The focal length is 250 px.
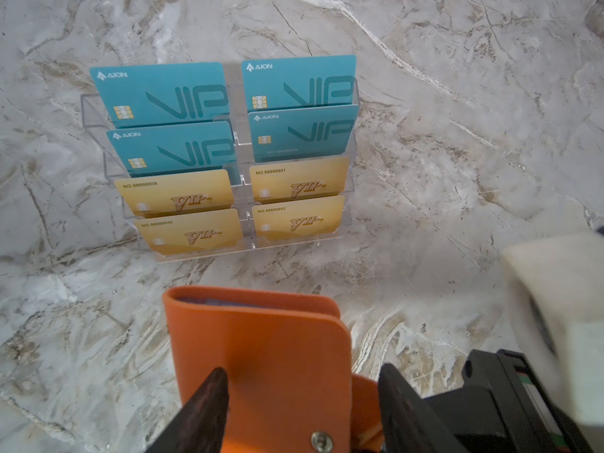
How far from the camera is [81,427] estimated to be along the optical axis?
21.9 centimetres

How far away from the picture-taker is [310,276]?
267 millimetres

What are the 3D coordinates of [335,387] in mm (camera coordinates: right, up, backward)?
(12, -55, -91)

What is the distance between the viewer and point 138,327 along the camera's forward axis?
241mm

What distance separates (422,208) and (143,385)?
0.33m

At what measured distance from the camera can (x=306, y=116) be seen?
0.20 metres

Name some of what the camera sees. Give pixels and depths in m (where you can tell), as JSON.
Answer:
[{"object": "orange card holder", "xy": [258, 353], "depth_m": 0.088}, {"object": "clear plastic rack", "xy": [94, 106]}]

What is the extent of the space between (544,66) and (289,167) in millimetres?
408

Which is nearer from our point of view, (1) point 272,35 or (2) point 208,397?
(2) point 208,397

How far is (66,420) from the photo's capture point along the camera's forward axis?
0.22 meters

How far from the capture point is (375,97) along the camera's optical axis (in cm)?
32.1

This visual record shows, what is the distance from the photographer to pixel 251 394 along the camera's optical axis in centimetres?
9.4

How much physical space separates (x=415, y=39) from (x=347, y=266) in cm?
30.0

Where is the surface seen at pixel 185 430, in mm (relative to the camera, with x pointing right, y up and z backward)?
(-30, -50, -64)

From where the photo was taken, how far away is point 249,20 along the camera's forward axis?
0.32 m

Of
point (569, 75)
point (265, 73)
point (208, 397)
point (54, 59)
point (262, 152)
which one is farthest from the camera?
point (569, 75)

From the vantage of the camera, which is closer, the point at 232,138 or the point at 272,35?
the point at 232,138

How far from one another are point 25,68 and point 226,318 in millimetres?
385
